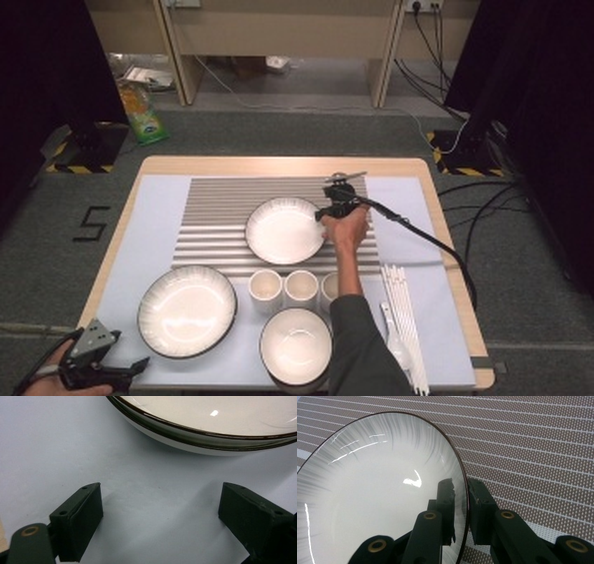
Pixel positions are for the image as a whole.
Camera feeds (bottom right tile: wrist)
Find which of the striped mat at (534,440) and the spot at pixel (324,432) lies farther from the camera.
The spot at pixel (324,432).
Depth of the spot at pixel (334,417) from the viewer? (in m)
0.215 m.
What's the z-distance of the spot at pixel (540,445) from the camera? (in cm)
13.5 cm.
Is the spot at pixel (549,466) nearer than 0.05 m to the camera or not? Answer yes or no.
No.
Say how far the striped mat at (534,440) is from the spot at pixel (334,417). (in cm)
25.7 cm.
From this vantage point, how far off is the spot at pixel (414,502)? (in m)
0.138 m.
